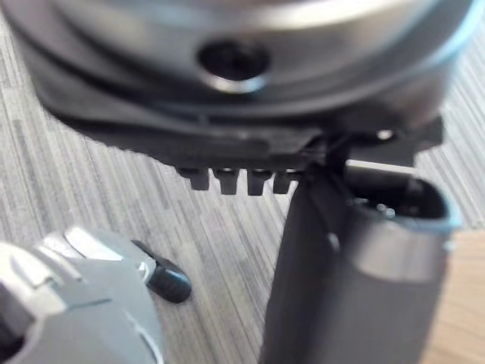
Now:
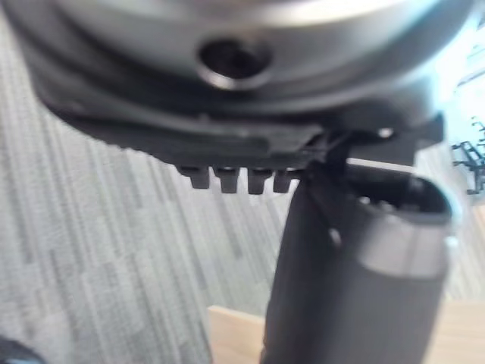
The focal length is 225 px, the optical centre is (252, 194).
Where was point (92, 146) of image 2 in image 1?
hidden
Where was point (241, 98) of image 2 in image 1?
on the gripper
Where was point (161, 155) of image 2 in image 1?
on the gripper
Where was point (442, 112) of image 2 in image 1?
on the gripper
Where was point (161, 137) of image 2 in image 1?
on the gripper
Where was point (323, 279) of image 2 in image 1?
on the gripper
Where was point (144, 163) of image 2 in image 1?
hidden
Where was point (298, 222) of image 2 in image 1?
on the gripper
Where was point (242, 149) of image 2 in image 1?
on the gripper
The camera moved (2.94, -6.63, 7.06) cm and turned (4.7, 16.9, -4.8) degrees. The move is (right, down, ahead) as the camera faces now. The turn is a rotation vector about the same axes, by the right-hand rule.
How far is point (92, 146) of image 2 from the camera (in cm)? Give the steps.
Match in image 1: hidden, so can't triangulate
Estimated depth ≈ 53.0 cm
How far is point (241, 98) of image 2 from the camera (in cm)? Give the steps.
Match in image 1: it moves with the camera, so can't triangulate
Estimated depth ≈ 4.6 cm
